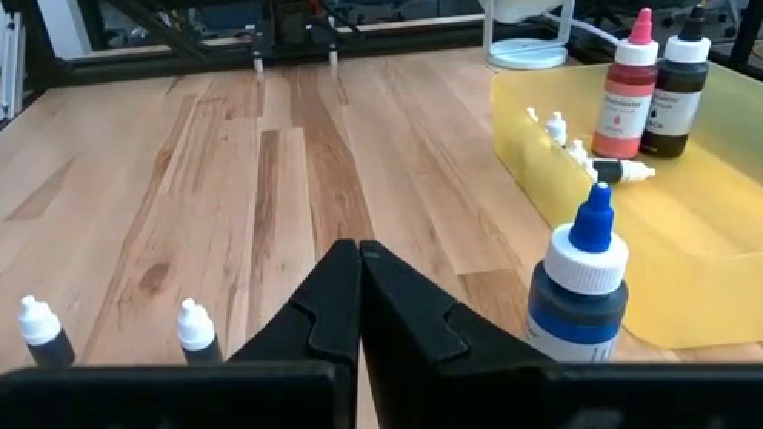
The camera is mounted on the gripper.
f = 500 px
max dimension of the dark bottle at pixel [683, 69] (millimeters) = 119
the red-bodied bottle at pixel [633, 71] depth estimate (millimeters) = 382
